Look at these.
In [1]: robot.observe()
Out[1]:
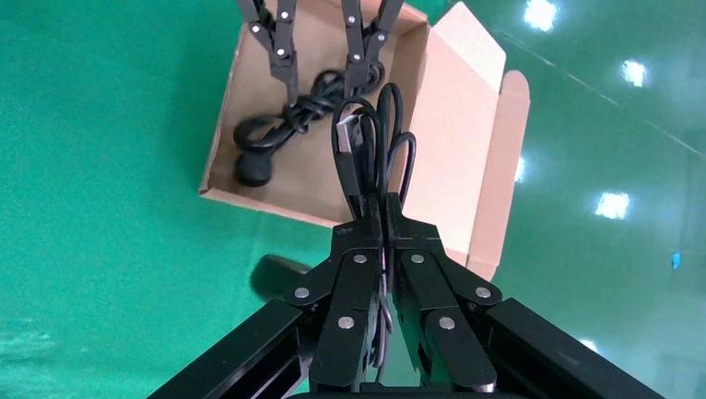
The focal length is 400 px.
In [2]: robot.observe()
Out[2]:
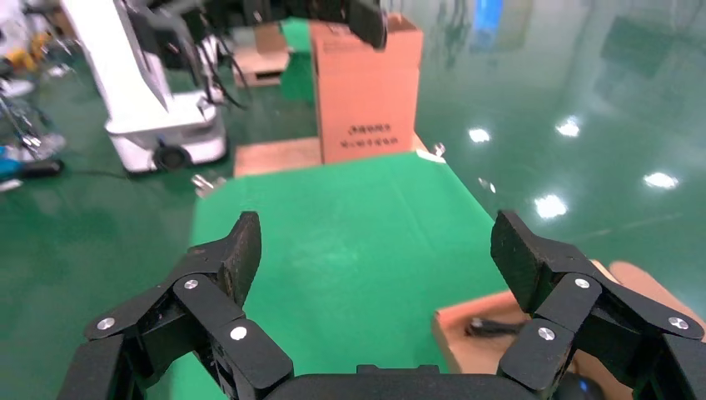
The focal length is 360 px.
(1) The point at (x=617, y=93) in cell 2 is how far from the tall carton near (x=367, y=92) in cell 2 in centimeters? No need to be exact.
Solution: Straight line: 213 centimetres.
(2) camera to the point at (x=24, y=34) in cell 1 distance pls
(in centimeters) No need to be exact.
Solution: I'd say 32 centimetres.
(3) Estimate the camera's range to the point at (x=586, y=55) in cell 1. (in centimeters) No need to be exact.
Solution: Its depth is about 123 centimetres.
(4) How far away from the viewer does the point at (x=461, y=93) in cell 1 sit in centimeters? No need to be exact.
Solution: It's 51 centimetres away.
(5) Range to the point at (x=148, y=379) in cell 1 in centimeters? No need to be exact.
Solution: Its depth is about 36 centimetres.
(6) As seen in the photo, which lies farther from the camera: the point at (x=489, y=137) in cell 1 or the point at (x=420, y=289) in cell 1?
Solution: The point at (x=489, y=137) in cell 1 is deeper.
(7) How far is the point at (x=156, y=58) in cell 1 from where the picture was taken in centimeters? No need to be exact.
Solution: The depth is 36 centimetres.
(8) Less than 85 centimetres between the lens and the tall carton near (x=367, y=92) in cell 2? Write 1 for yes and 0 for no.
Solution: 0
